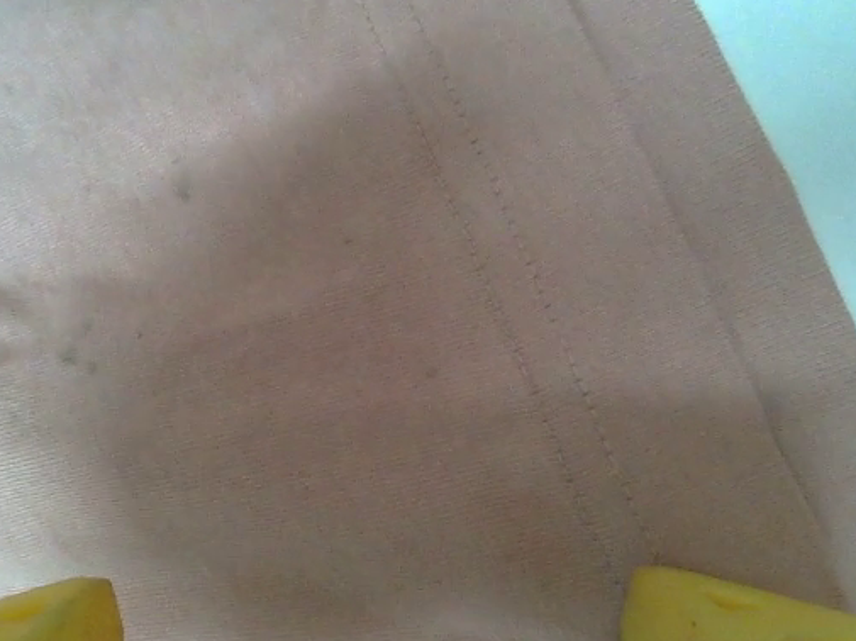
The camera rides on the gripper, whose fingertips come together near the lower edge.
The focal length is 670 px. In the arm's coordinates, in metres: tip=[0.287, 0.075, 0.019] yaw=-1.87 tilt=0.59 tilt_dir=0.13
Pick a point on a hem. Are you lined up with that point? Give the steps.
Hem: pixel (541, 287)
Going straight down, the gripper lands at: (386, 592)
Error right in the picture ~ 0.024 m
Error up in the picture ~ 0.045 m
Picture right, in the arm's axes = (cos(yaw), sin(yaw)) = (cos(-1.87), sin(-1.87)) = (-0.295, -0.956)
Picture up, in the arm's axes = (-sin(yaw), cos(yaw)) = (0.956, -0.295)
Move = error right * picture right + error up * picture up = 0.024 * (-0.295, -0.956) + 0.045 * (0.956, -0.295) = (0.036, -0.036) m
Goal = tip + move = (0.287, 0.075) + (0.036, -0.036) = (0.323, 0.039) m
Length of the move = sqrt(0.036**2 + (-0.036)**2) = 0.051 m
Lined up (within 0.02 m)? 0.051 >= 0.02, so no
